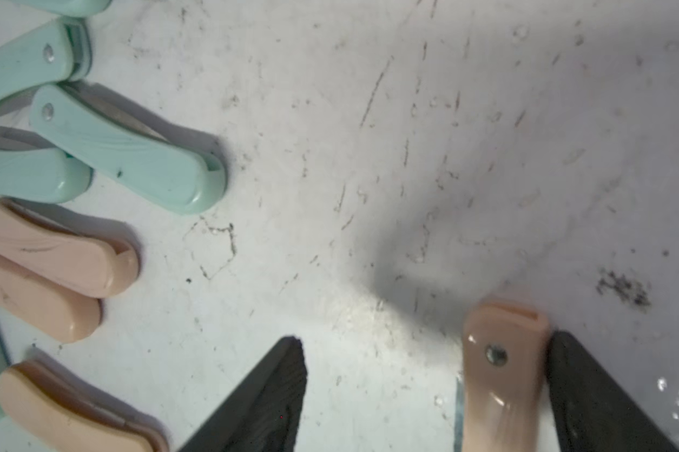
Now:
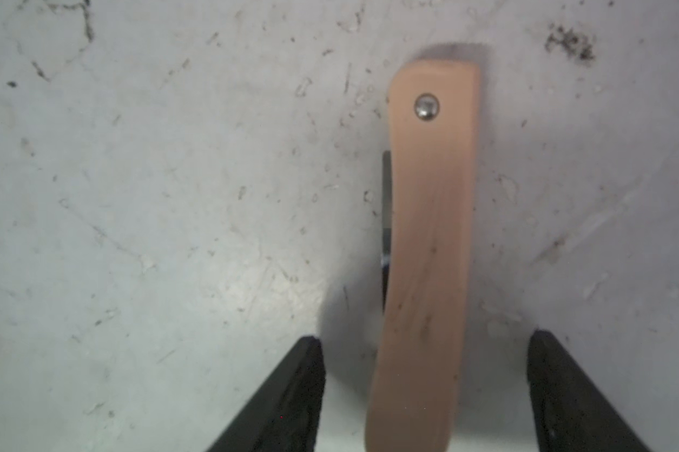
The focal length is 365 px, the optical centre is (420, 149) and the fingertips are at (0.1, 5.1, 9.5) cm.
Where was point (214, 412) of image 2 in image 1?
out of view
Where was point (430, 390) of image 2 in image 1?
out of view
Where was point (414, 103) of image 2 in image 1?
[484, 349]
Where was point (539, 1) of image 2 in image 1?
[587, 247]
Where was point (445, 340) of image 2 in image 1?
out of view
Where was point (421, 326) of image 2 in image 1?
out of view
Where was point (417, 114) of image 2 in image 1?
[487, 359]
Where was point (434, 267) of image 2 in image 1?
out of view
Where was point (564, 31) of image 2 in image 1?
[615, 276]
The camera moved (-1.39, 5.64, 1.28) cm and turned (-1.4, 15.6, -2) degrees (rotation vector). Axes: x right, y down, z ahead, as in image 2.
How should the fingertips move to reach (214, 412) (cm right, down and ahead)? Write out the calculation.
Same point in image 1: out of view, so can't triangulate
Depth by eye ≈ 10.4 cm
Right of the camera ≈ -5.9 cm
Down from the camera ≈ 7.0 cm
From the fingertips = (right, down, depth) − fingertips = (-5.9, 7.0, 10.4) − (0.1, 5.1, 9.5) = (-6.0, 1.9, 0.9) cm
Between the fingers? no
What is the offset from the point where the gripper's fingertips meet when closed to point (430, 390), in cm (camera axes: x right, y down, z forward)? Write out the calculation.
Same point in image 1: out of view, so can't triangulate
Depth by eye ≈ 8.9 cm
Right of the camera ≈ 0.3 cm
Down from the camera ≈ 5.5 cm
From the fingertips = (right, down, depth) − fingertips = (0.3, 5.5, 8.9) − (0.1, 5.1, 9.5) = (0.2, 0.4, -0.6) cm
Between the fingers? yes
